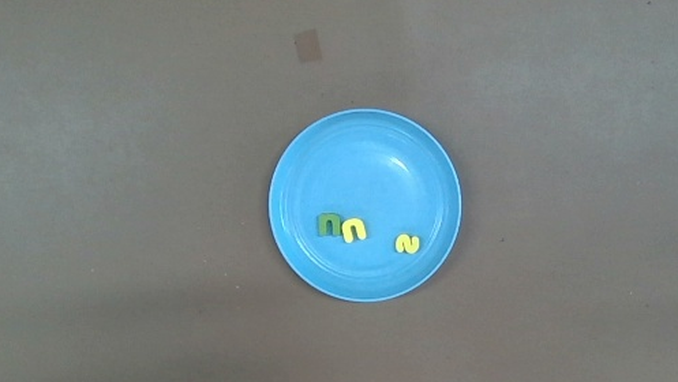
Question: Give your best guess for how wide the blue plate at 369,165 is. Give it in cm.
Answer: 19.7

